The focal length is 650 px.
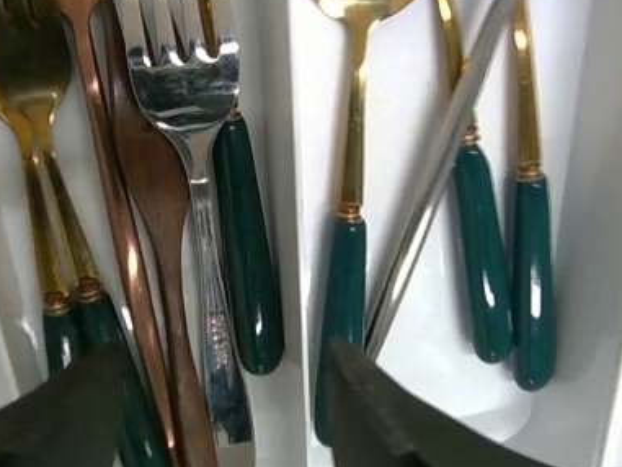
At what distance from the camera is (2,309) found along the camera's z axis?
7.04 inches

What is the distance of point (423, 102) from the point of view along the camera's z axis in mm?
196

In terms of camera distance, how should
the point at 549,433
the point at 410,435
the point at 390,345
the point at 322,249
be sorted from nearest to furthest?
the point at 410,435
the point at 322,249
the point at 390,345
the point at 549,433

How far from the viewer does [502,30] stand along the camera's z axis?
18.7 centimetres

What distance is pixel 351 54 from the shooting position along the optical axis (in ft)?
0.603

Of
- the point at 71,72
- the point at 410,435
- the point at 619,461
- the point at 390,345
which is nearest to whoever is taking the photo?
the point at 410,435

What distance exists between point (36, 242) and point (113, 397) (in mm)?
61

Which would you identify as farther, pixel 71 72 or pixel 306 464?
pixel 306 464

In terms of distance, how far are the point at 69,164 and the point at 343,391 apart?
9.9 centimetres

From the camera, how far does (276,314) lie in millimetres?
200

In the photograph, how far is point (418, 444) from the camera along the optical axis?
0.084 m

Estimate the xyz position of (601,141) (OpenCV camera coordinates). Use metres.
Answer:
(0.088, -0.028, 0.206)

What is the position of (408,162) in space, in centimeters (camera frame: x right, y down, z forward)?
(2.9, -2.1, 20.2)

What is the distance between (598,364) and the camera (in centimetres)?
22.2

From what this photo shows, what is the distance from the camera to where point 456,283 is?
0.225 metres

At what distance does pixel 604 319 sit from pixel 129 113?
0.161 meters

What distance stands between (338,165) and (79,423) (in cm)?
11.3

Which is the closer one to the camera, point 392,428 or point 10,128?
point 392,428

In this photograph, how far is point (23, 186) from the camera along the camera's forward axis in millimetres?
169

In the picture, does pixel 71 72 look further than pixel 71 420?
Yes

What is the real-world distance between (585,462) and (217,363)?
0.137m

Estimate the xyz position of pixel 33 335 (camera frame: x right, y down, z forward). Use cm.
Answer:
(-8.4, 3.1, 18.6)

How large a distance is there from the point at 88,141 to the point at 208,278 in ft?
0.172
